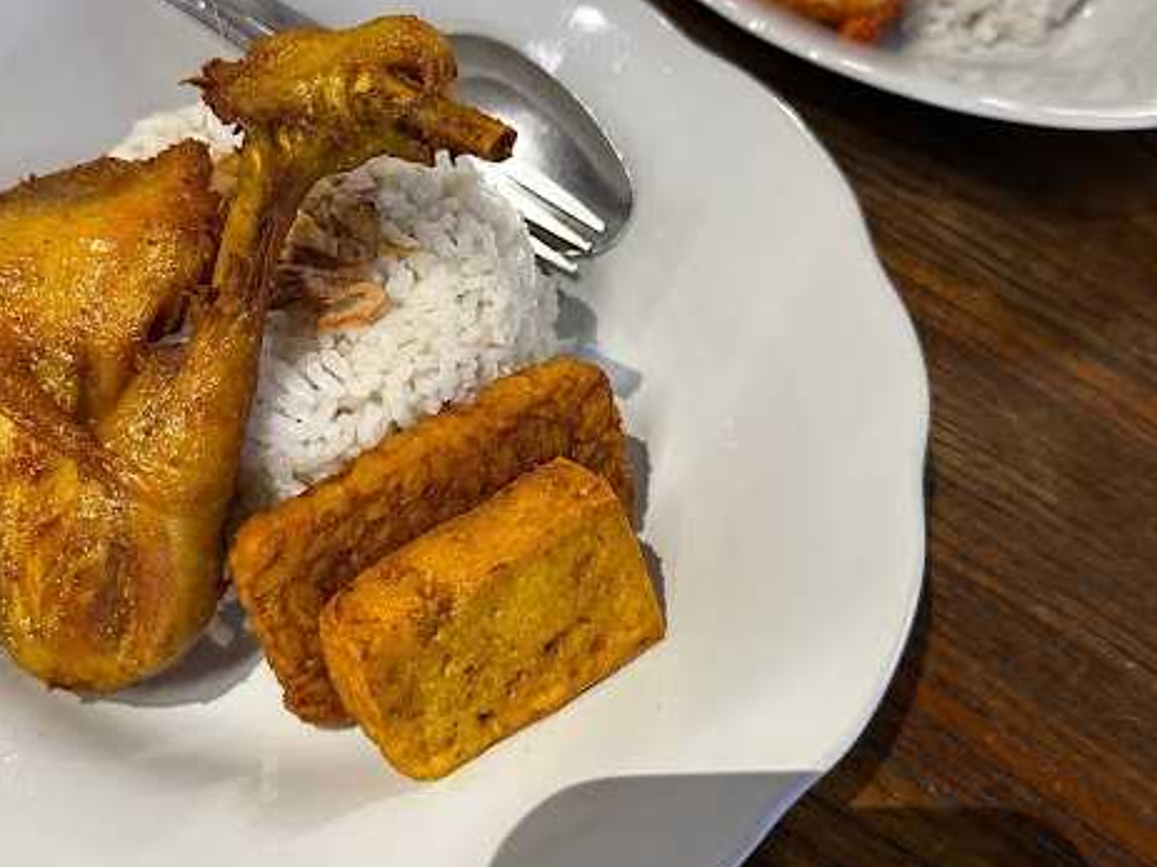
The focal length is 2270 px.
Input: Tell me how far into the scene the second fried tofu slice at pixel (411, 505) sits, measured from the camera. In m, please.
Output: 0.433 metres
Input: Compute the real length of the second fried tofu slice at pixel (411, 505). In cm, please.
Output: 8.2 centimetres
